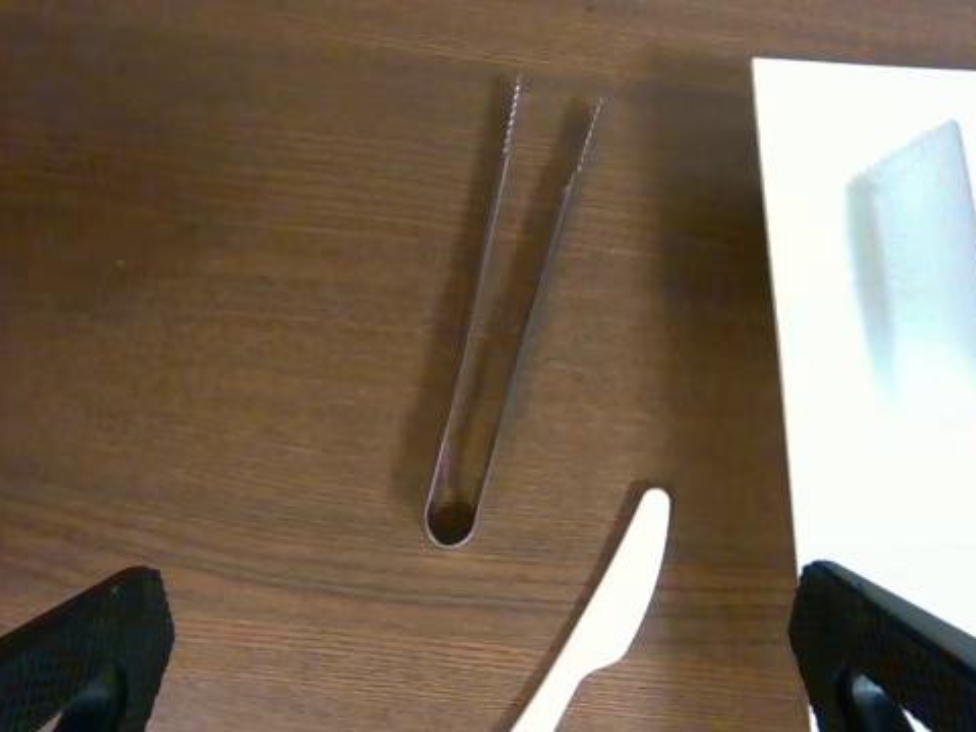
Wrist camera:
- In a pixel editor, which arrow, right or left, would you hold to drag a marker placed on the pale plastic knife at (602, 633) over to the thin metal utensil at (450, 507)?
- Left.
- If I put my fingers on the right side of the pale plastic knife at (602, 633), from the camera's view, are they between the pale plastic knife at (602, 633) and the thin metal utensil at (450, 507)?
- No.
